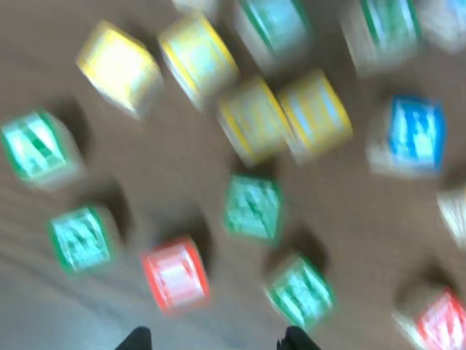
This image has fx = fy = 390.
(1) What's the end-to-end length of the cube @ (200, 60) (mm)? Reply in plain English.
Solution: The actual length of the cube @ (200, 60) is close to 52 mm.
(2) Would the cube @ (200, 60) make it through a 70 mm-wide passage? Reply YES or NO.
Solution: YES
